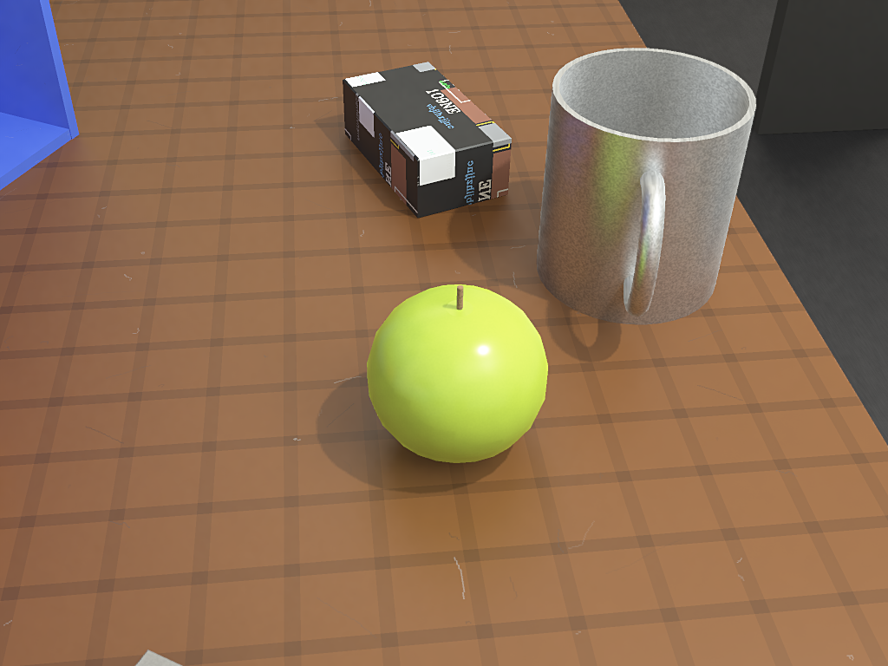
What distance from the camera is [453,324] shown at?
0.404 metres

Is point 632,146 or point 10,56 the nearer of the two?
point 632,146

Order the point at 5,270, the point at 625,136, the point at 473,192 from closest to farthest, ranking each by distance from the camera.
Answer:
the point at 625,136 → the point at 5,270 → the point at 473,192

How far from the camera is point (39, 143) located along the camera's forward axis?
62.0 cm

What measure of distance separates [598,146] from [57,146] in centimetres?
34.1

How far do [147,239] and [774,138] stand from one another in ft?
6.599

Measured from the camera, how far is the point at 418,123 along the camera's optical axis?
1.918 ft

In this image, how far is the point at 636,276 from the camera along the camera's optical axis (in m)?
0.452

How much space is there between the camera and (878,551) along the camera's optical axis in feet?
1.341

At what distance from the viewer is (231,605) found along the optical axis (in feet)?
1.260

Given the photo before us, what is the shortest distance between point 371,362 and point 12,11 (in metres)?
0.336

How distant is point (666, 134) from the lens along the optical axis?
0.541 meters

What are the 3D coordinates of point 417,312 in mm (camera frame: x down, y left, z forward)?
(-8, 10, 412)

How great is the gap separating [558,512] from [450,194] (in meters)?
0.219

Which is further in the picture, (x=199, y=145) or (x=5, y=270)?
(x=199, y=145)

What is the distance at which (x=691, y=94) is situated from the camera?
521mm

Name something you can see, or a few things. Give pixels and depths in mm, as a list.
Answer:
- box (427,139): 571 mm

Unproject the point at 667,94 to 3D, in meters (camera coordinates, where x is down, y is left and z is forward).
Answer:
(-0.119, -0.111, 0.528)
